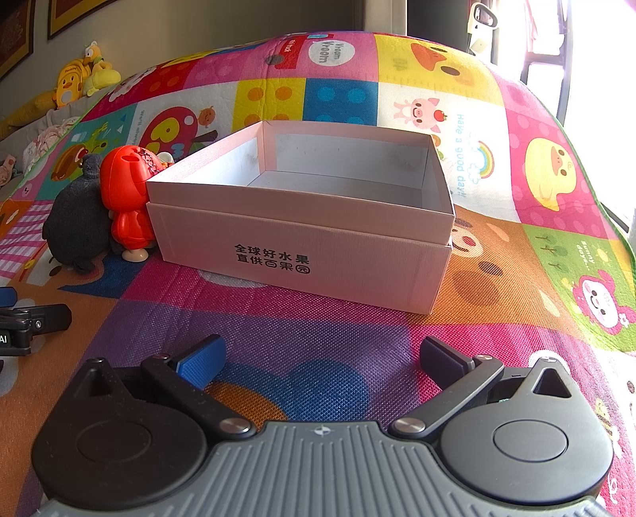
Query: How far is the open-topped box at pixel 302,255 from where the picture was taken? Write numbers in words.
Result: Seven inches.
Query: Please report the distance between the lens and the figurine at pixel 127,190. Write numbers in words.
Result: Seven inches.
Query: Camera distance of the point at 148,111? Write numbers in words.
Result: Fifteen inches.
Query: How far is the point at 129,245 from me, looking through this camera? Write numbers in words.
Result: Eight inches.
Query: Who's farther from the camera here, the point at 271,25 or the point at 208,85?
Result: The point at 271,25.
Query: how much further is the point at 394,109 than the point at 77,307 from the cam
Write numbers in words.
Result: Eight inches.
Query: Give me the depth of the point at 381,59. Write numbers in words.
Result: Fourteen inches.
